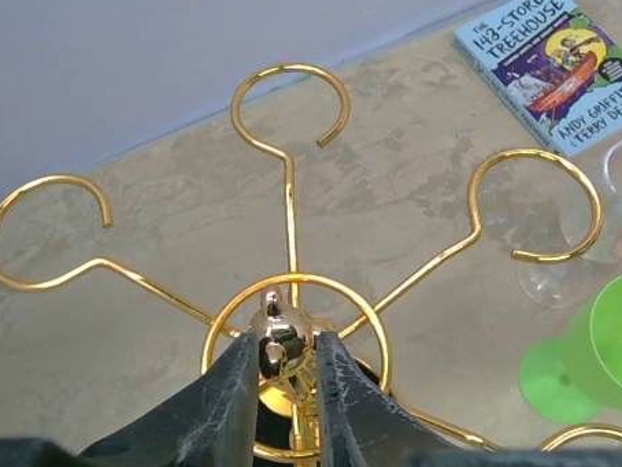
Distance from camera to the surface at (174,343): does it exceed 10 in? Yes.
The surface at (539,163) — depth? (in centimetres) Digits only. 54.6
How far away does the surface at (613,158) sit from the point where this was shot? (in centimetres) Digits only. 34.7
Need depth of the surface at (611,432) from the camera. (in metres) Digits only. 0.432
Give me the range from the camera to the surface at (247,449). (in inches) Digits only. 4.3
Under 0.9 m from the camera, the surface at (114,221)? Yes.
